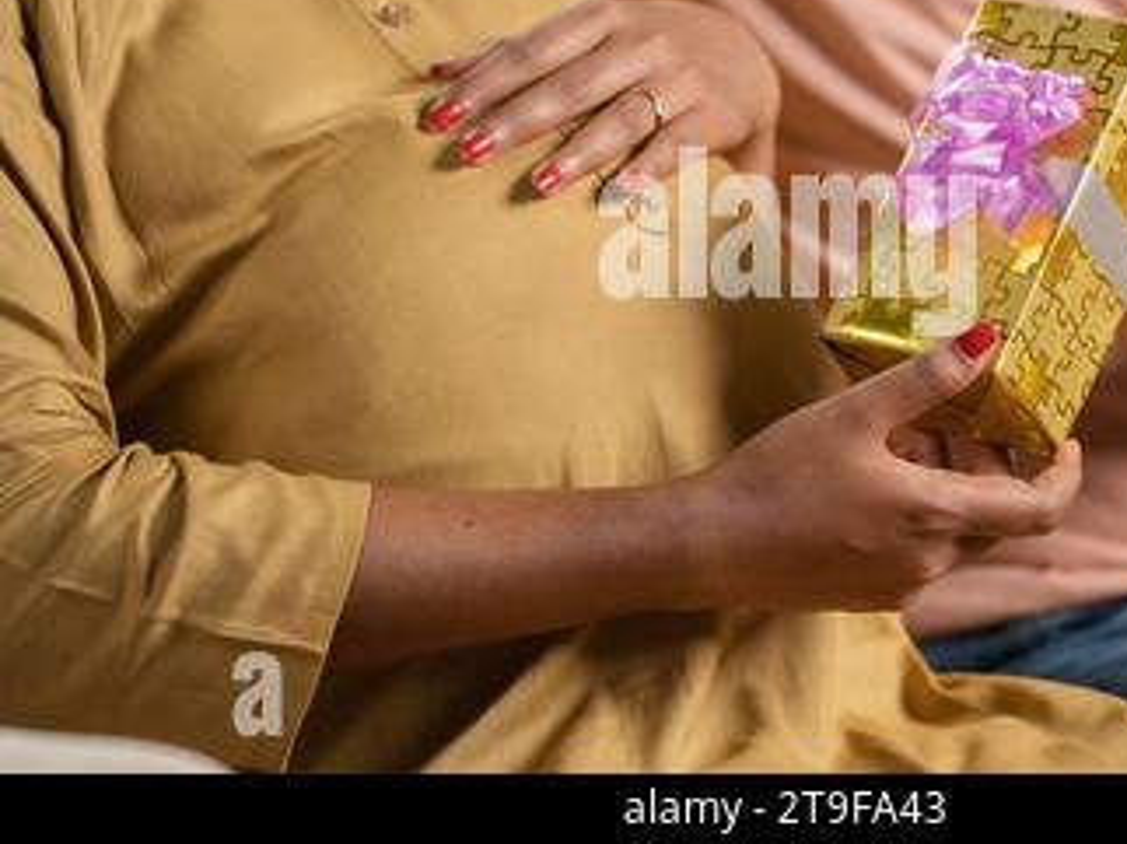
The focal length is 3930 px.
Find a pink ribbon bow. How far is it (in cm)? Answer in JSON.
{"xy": [985, 141], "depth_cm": 144.9}
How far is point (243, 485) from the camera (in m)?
1.422
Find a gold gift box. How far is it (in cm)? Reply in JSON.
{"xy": [1048, 253], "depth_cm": 141.4}
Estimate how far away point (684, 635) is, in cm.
150.7
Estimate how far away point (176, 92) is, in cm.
149.8
